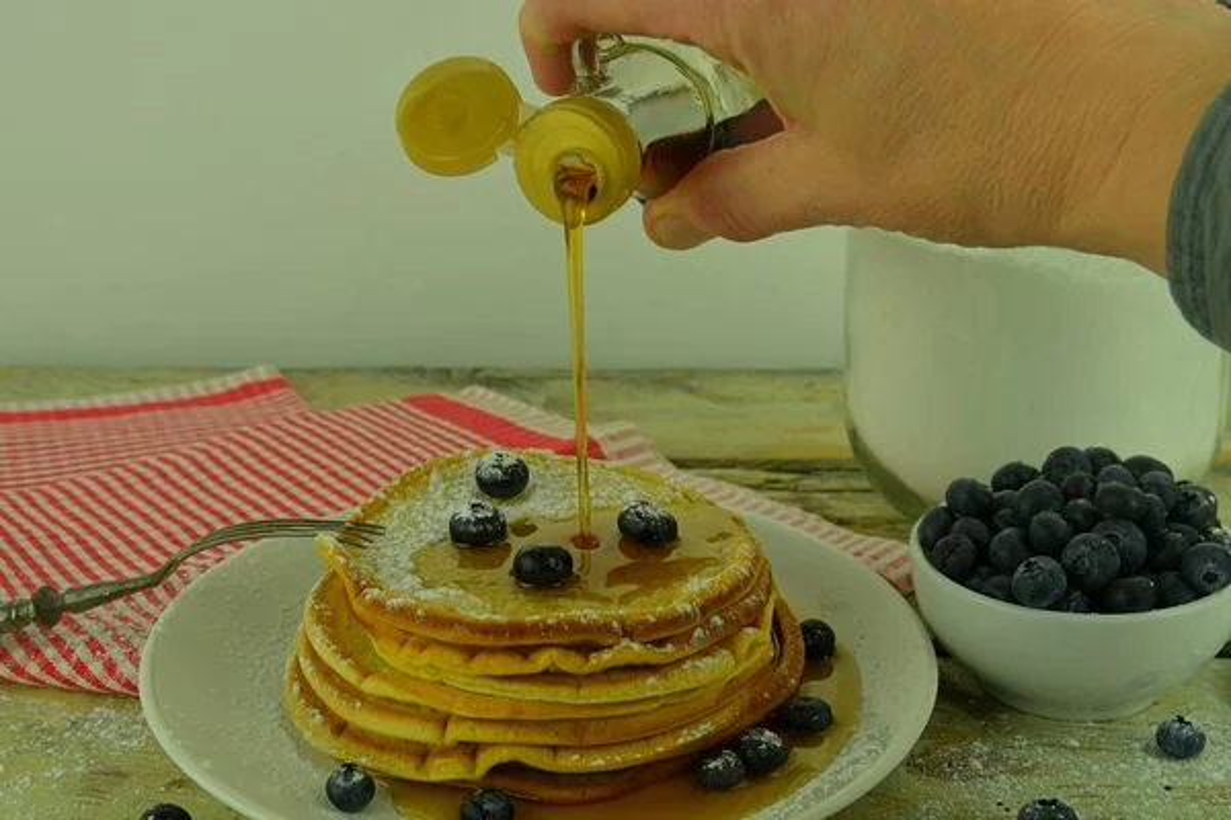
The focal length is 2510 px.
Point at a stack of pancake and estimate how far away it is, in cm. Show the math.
Pixel: (540, 652)
Edges: (294, 648), (799, 632)
Size in pixels = sqrt((799 - 294)**2 + (648 - 632)**2) = 505 px
Real size ~ 13.9 cm
Distance = focal length * real size / size in pixels = 2510 * 13.9 / 505 = 69.1 cm
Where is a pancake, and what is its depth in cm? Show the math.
Pixel: (542, 513)
Edges: (321, 554), (764, 562)
Size in pixels = sqrt((764 - 321)**2 + (562 - 554)**2) = 443 px
Real size ~ 12.6 cm
Distance = focal length * real size / size in pixels = 2510 * 12.6 / 443 = 71.4 cm
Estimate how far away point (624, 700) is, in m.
0.680
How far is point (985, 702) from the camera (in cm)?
76.1
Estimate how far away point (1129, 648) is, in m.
0.717
